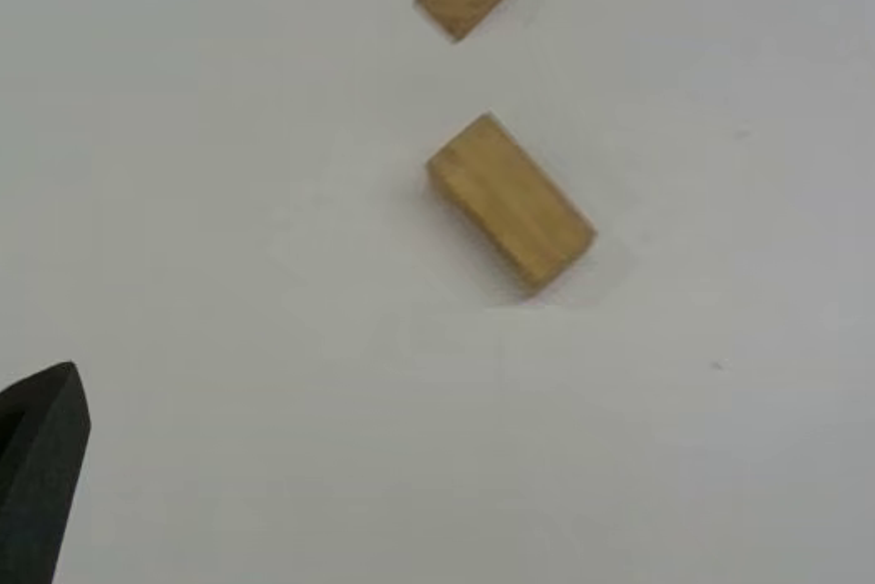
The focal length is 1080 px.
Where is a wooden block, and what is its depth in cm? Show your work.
Pixel: (482, 169)
Opposite edges: (452, 138), (567, 266)
Size in pixels = sqrt((567 - 452)^2 + (266 - 138)^2) = 172 px
Actual size: about 6.1 cm
Depth = focal length * actual size / size in pixels = 1080 * 6.1 / 172 = 38.3 cm
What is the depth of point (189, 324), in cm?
41.4
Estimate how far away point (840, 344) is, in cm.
40.7
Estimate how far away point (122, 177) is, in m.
0.42
